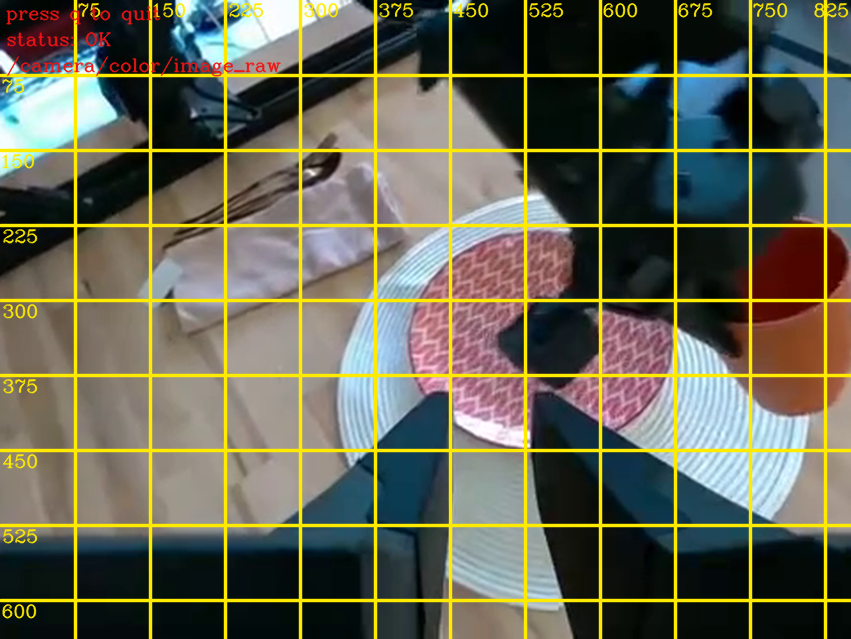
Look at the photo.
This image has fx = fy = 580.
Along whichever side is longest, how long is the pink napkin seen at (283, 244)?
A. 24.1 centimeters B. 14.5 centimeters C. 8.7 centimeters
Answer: A
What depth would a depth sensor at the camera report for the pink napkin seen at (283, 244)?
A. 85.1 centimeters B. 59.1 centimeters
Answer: B
